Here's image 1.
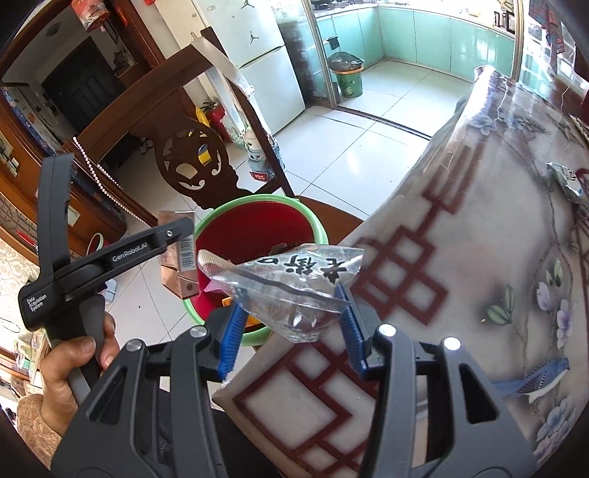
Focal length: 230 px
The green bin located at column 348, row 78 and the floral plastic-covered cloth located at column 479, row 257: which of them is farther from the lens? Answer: green bin
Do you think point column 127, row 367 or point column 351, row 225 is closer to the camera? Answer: point column 127, row 367
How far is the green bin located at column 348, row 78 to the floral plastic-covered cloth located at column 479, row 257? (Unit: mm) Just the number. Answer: 1829
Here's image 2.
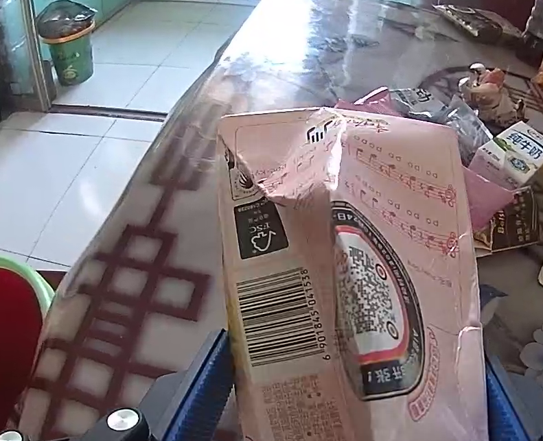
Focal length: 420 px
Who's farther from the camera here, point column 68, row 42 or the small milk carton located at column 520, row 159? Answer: point column 68, row 42
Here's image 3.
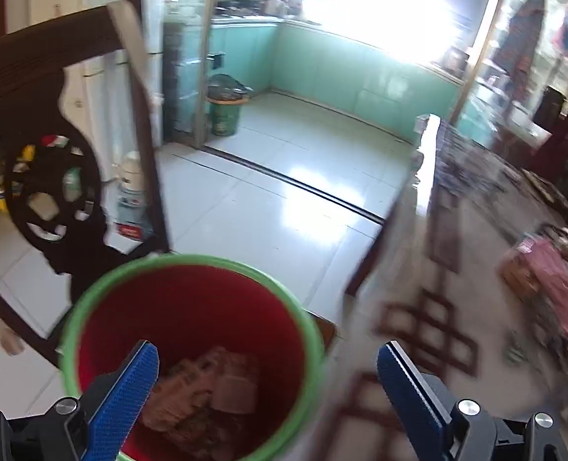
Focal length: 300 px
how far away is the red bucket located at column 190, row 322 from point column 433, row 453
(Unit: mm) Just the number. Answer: 376
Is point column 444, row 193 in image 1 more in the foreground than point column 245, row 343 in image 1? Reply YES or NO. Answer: YES
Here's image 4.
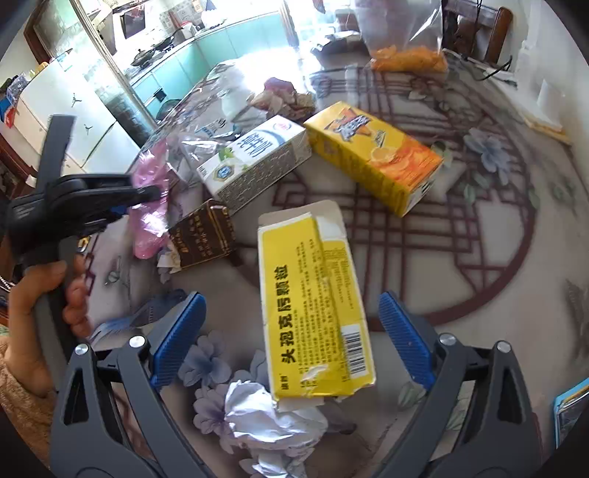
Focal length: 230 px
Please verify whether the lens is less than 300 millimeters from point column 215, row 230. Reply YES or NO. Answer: YES
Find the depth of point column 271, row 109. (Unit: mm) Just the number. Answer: 259
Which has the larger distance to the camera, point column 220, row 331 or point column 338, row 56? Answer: point column 338, row 56
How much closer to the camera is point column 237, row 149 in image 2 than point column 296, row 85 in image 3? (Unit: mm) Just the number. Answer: 2511
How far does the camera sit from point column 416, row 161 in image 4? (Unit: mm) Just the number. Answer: 157
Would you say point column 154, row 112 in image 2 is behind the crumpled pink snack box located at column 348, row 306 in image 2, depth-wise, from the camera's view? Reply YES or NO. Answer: YES
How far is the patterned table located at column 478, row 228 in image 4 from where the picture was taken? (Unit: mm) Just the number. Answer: 153
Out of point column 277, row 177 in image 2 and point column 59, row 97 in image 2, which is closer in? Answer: point column 277, row 177 in image 2
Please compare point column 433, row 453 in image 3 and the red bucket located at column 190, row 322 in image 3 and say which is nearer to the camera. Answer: point column 433, row 453 in image 3
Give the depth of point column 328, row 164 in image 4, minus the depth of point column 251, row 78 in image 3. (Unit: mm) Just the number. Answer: -2112
